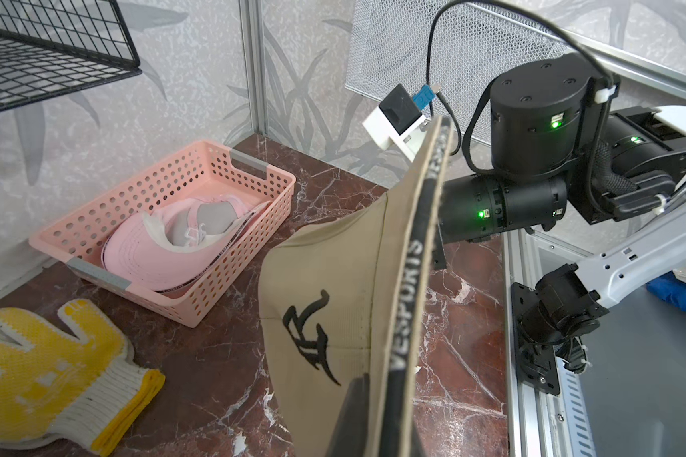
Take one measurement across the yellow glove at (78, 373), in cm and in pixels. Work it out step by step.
True size ≈ 17.0 cm
Edges: (78, 299), (78, 443)
Size in the image = 443 - 299 = 144 px
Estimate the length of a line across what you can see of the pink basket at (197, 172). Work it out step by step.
True size ≈ 30.4 cm
Edges: (107, 288), (226, 146)
Size in the image = sqrt((226 - 107)^2 + (288 - 146)^2) = 185 px
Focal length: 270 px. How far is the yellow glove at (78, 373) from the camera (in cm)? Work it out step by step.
Distance = focal length * true size / size in the image = 270 * 17.0 / 144 = 31.9 cm
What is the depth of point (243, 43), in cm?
64.0
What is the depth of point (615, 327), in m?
0.570
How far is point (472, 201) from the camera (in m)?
0.236
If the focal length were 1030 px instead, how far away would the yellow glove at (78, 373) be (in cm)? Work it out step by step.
Distance = focal length * true size / size in the image = 1030 * 17.0 / 144 = 121.6 cm
